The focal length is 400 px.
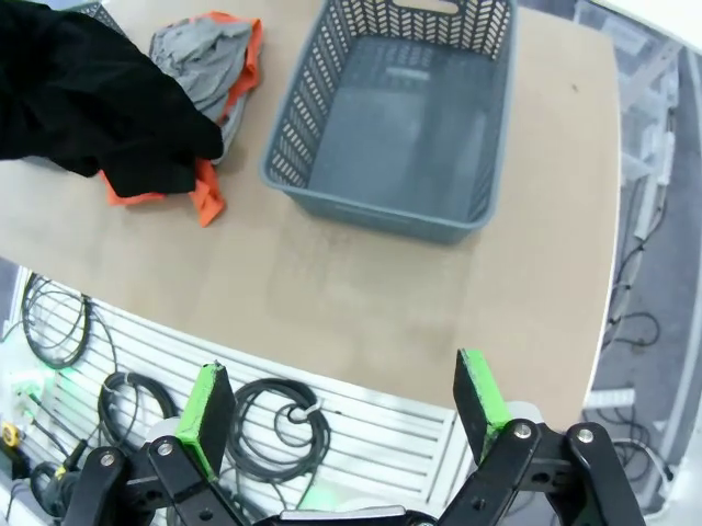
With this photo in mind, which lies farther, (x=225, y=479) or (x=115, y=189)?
(x=225, y=479)

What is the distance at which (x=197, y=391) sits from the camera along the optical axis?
11.4 centimetres

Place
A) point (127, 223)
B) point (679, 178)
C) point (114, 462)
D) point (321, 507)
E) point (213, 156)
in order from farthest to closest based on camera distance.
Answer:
point (679, 178), point (321, 507), point (127, 223), point (213, 156), point (114, 462)

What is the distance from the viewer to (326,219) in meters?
0.483

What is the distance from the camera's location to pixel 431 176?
1.532 ft

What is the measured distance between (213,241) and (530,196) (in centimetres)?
40.6

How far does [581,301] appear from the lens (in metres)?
0.424

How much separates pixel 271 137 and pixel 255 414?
17.19 inches

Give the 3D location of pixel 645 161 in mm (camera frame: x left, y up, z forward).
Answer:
(-1165, 449, 1235)

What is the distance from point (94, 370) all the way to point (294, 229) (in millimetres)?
535

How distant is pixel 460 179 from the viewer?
461 mm

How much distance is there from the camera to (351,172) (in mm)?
483

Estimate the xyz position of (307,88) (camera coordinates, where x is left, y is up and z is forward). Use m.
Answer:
(0.049, 0.209, 0.414)

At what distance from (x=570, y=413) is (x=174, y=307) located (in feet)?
1.713

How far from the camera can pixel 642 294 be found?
1.185 meters

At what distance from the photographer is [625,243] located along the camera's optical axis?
121.7 cm

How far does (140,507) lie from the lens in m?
0.085

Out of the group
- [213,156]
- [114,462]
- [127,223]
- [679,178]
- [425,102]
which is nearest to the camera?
[114,462]

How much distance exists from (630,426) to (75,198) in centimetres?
172.5

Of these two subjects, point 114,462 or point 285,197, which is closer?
point 114,462

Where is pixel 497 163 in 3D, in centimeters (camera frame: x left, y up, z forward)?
(-13.1, 10.0, 33.4)

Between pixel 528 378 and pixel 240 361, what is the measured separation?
434 millimetres

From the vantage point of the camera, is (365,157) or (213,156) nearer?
(213,156)
